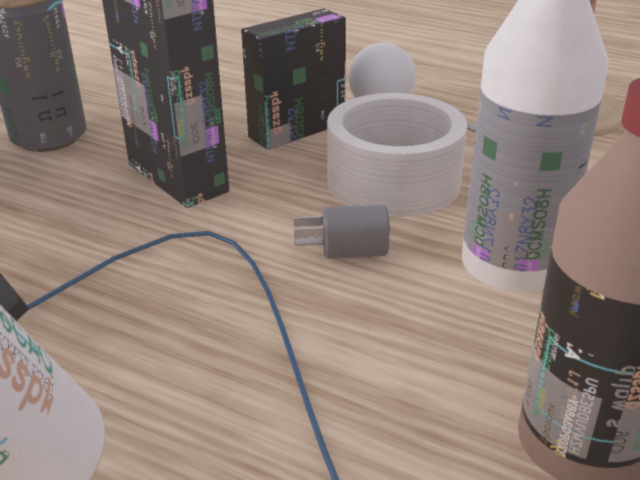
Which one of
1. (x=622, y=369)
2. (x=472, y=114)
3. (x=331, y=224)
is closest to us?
(x=622, y=369)

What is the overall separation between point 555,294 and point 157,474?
0.629ft

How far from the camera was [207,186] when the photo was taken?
545mm

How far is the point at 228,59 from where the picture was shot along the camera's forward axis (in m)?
0.774

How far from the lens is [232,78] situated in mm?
734

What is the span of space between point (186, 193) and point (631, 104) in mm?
330

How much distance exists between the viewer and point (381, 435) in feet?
1.223

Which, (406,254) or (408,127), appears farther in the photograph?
(408,127)

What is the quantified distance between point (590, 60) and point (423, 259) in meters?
0.159

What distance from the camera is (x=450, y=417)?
15.03 inches

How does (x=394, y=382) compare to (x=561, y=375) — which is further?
(x=394, y=382)

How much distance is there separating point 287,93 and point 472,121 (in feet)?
0.529

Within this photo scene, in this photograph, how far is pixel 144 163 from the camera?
0.571m

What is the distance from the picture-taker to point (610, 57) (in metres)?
0.769

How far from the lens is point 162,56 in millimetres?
487

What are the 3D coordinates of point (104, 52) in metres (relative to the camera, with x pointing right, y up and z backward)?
(-0.217, 0.189, -0.793)

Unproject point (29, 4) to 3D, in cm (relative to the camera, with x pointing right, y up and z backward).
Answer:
(-20.4, 16.5, -55.2)
